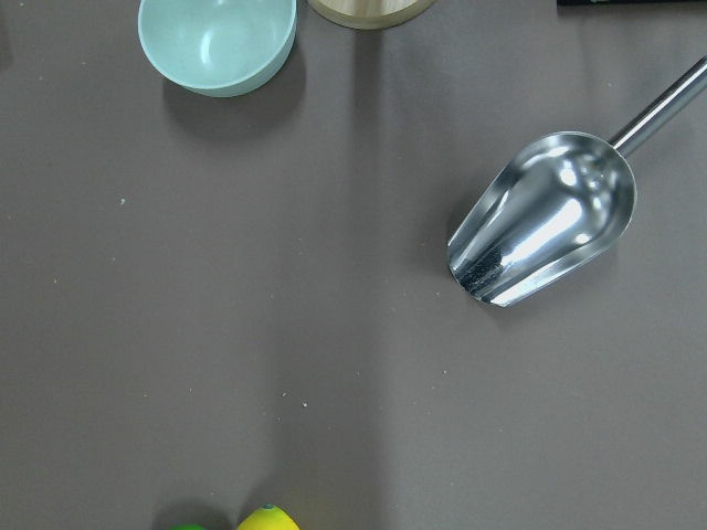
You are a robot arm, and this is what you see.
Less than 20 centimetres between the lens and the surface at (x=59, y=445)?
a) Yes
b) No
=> b
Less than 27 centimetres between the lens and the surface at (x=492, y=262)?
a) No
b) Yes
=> a
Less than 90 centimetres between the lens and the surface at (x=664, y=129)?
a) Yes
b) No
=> a
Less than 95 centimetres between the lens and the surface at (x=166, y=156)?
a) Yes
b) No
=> a
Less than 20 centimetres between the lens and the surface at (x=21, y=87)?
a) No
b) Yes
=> a
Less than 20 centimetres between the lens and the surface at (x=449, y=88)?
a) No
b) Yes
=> a
